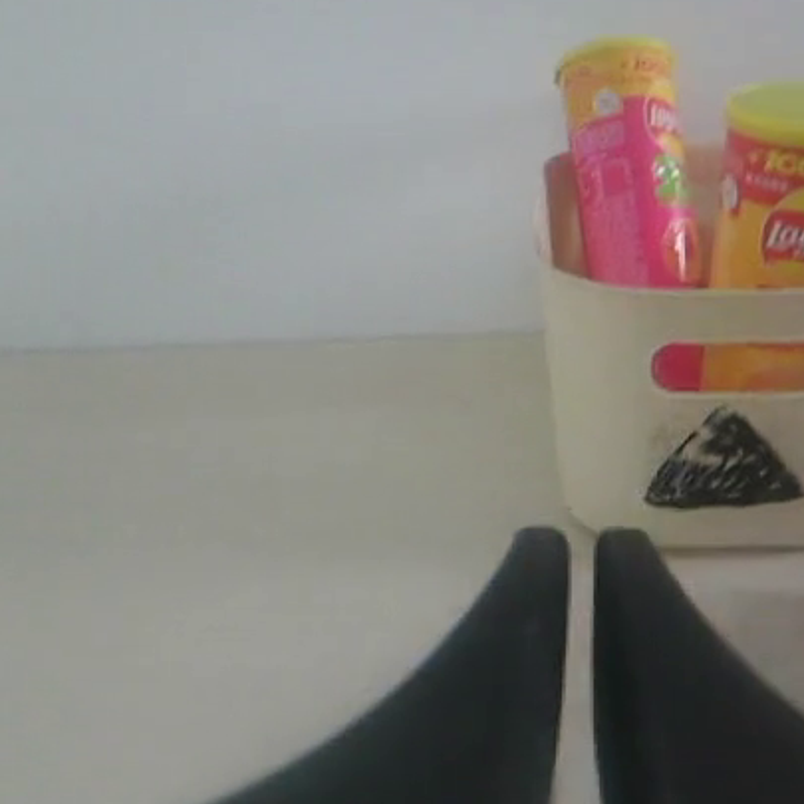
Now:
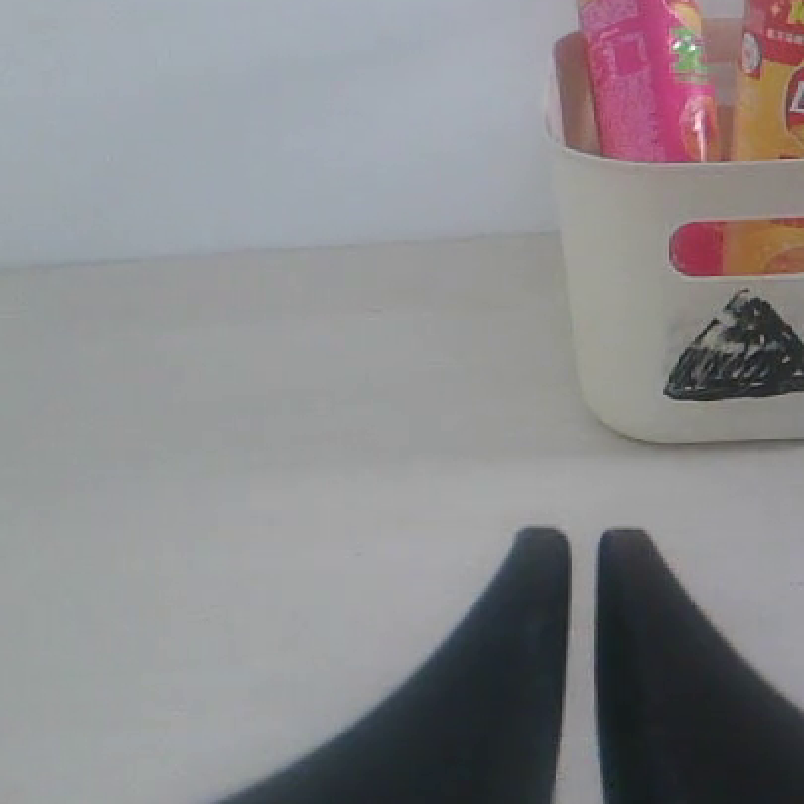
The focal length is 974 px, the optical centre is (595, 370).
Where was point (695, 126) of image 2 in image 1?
[677, 245]
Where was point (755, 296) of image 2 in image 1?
[733, 413]
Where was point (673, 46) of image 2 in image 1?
[658, 172]
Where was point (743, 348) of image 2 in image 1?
[721, 460]
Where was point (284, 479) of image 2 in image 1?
[267, 583]
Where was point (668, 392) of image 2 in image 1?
[648, 499]
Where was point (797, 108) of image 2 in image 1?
[773, 244]
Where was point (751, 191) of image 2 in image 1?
[730, 317]
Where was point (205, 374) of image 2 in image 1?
[192, 473]
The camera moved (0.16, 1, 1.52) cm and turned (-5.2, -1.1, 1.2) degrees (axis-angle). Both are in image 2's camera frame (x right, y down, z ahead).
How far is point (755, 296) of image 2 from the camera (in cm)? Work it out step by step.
In image 1: (733, 413)
Lens distortion: small
With the camera's turn undone = (733, 413) rotated by (5.2, 1.1, -1.2) degrees = (752, 321)
Parallax in y = 321 − 296 = 25 px
Pixels from centre = 321 − 370 = -49 px
Depth = (focal length × move down − pixels from centre × move ahead) ÷ parallax = (974 × 1 − (-49) × 1.52) ÷ 25 = (974 − (-74.48)) ÷ 25 = 1048.48 ÷ 25 = 41.9 cm
